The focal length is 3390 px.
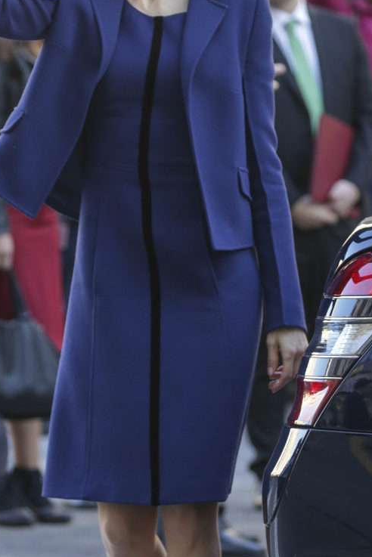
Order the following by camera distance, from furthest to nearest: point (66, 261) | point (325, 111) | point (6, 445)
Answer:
point (66, 261) > point (325, 111) > point (6, 445)

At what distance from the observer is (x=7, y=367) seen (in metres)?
13.7

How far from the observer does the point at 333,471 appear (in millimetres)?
6171

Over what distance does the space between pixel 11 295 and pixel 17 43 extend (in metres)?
1.10

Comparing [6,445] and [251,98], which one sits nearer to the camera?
[6,445]

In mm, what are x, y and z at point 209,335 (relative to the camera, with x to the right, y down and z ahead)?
(50, 120, 7173)

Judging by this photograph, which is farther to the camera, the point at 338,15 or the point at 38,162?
the point at 338,15

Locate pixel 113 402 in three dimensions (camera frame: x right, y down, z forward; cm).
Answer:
(-15, 26, 716)

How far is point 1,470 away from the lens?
136 inches

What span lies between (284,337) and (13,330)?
257 inches

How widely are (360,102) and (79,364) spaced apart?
6051 millimetres

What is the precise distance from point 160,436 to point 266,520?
2.14ft

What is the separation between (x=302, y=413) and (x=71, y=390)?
0.99 m

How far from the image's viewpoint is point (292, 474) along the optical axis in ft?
20.7

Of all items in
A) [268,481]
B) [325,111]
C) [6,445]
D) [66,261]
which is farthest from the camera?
[66,261]

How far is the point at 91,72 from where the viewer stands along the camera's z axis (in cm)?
722

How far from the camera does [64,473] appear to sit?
7.24 metres

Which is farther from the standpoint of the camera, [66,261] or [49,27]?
[66,261]

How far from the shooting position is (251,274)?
7.32m

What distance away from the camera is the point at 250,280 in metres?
7.31

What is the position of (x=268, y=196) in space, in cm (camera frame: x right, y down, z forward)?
(18, -18, 730)

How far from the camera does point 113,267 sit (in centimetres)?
724

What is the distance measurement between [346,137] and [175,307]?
5932 mm
